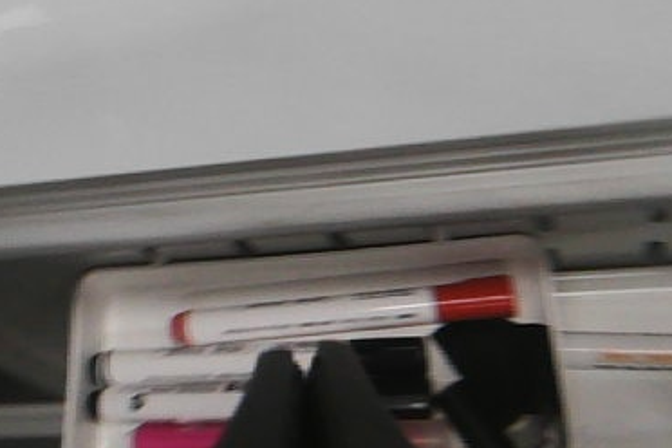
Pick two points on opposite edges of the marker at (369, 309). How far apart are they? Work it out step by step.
Real size ≈ 14.3 cm
Endpoints: (170, 329), (513, 295)
Size in the image = √((513 − 170)² + (329 − 295)²) = 345 px
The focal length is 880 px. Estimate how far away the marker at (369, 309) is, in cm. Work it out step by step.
Distance = focal length × real size ÷ size in the image = 880 × 14.3 ÷ 345 = 36.5 cm
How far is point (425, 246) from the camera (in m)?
0.354
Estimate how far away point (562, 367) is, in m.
0.333
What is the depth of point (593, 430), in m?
0.346
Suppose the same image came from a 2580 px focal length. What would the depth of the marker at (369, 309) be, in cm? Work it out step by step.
Distance = focal length × real size ÷ size in the image = 2580 × 14.3 ÷ 345 = 106.9 cm
